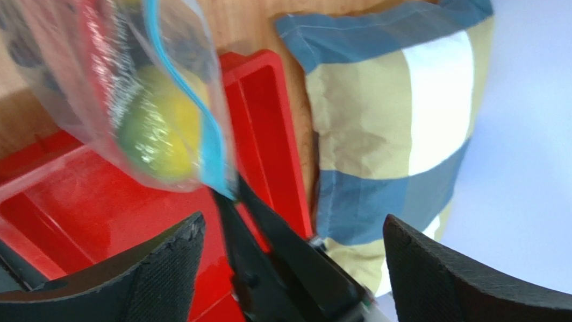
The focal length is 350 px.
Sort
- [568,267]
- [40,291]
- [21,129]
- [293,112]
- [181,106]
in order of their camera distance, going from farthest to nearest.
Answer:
[568,267] → [293,112] → [21,129] → [181,106] → [40,291]

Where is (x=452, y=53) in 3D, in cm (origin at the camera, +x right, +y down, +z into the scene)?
(23.5, -15.1, 49.0)

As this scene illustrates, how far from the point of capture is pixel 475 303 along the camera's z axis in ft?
0.238

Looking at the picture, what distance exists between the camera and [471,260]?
9.5 centimetres

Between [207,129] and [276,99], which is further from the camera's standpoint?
[276,99]

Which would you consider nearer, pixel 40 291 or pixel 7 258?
pixel 40 291

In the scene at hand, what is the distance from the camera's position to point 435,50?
1.559ft

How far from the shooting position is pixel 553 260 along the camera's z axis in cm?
65.1

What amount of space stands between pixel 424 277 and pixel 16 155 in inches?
13.83

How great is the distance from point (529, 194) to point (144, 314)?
0.733m

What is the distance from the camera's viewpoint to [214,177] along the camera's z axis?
8.49 inches

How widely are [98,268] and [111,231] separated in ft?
1.218

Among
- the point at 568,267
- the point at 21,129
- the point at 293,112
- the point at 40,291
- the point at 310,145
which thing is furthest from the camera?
the point at 568,267

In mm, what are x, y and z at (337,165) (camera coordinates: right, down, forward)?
(83, 8, 561)

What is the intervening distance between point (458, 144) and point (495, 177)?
0.162 m

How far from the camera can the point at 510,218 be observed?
0.678 metres

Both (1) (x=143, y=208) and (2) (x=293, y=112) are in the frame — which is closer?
(1) (x=143, y=208)

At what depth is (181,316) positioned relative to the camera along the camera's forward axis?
0.121 m

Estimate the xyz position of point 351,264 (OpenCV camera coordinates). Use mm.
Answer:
(132, 208, 690)

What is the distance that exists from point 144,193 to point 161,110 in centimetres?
26.4

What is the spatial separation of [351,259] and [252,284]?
1.695 ft

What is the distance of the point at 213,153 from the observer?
21.0cm

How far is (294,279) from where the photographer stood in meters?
0.203
